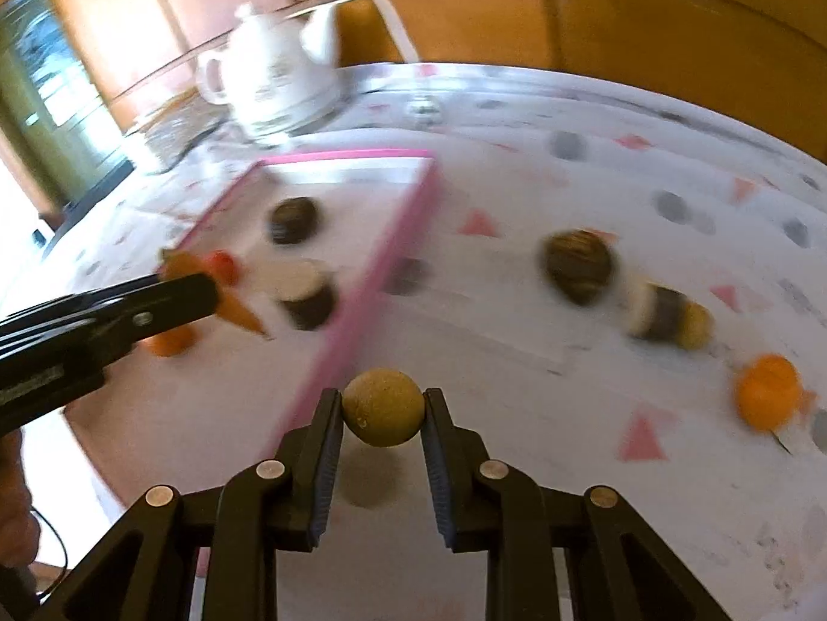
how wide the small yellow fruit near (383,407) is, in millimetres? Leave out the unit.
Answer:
25
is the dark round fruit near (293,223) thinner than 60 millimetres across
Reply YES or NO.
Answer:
YES
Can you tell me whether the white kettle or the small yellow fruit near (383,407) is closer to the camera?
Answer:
small yellow fruit
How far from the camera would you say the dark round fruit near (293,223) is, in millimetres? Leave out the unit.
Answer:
257
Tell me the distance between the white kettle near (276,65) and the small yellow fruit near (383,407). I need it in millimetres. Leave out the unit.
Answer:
416
